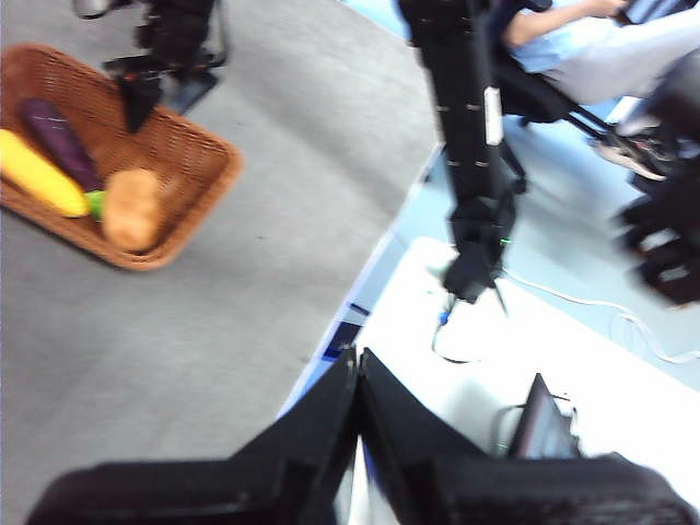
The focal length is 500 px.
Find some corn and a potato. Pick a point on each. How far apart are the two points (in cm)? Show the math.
Corn: at (41, 174), depth: about 51.2 cm
Potato: at (132, 209), depth: about 51.3 cm
Offset across the image: about 10.0 cm
Depth offset = 51.3 - 51.2 = 0.1 cm
Straight-line distance = sqrt(offset across the image^2 + depth offset^2) = sqrt(10.0^2 + 0.1^2) = 10.0 cm
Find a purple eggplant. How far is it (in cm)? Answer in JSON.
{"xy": [60, 141], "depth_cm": 55.1}
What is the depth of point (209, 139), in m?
0.563
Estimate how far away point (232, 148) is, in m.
0.573
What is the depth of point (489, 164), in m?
0.513
